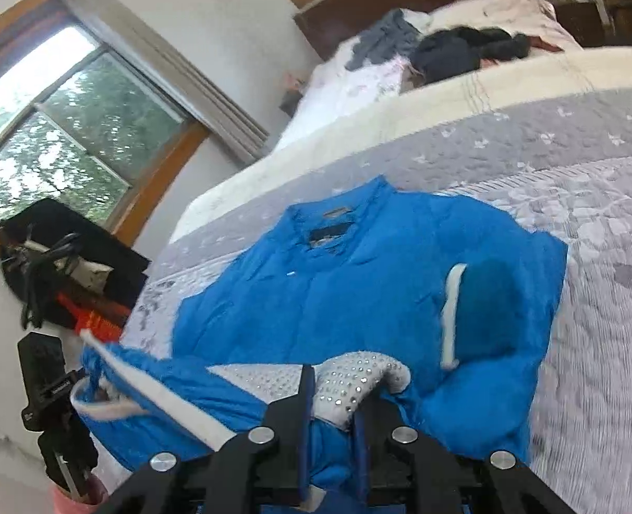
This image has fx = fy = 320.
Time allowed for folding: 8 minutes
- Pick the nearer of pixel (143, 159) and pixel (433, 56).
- Pixel (433, 56) is closer to the camera.
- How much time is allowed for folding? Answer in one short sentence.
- The time allowed for folding is 8 minutes.
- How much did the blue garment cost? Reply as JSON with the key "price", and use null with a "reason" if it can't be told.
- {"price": null, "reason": "The photo doesn't show what the garment cost."}
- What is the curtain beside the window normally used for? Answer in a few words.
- Blocking light and giving privacy
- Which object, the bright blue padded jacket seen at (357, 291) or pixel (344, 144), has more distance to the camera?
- Pixel (344, 144).
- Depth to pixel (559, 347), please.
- Roughly 0.177 m.
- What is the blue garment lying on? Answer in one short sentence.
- It is lying on a bed with a grey patterned cover.
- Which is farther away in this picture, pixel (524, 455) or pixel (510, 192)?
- Probably pixel (510, 192).
